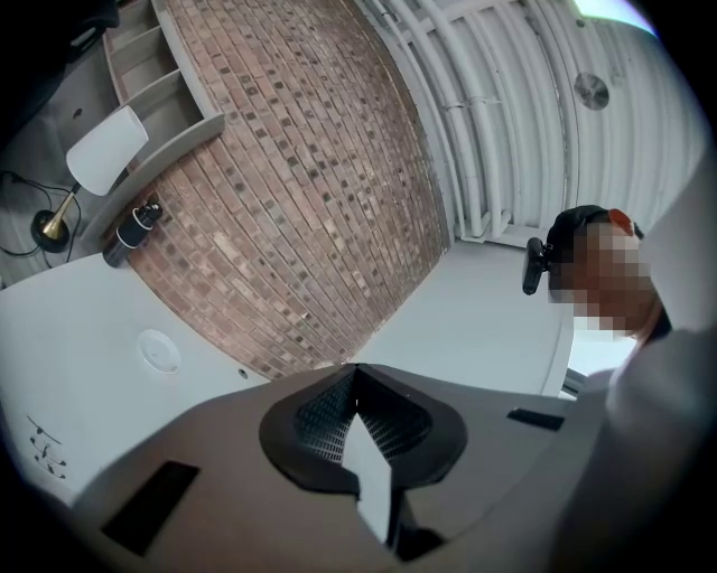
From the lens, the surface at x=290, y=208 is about 64 cm away.
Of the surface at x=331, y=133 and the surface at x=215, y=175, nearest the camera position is the surface at x=215, y=175.
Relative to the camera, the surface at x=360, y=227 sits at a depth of 88 cm.
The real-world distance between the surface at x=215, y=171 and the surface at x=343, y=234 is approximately 61 cm.
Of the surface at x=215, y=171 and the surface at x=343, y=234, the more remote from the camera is the surface at x=343, y=234.
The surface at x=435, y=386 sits 7 cm from the camera.
